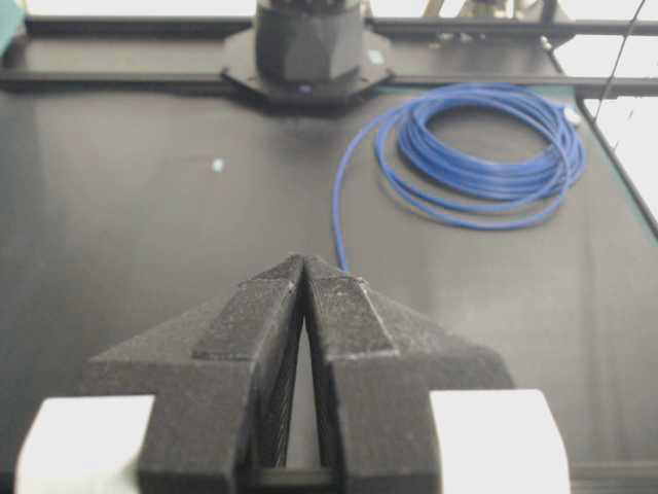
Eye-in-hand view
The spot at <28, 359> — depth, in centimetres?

39.5 cm

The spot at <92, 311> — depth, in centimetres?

42.8 cm

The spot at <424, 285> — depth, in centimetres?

45.7 cm

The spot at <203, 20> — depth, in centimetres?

78.3 cm

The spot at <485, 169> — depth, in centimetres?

55.2 cm

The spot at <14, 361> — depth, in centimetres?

39.3 cm

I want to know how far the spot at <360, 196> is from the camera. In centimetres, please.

54.9 cm

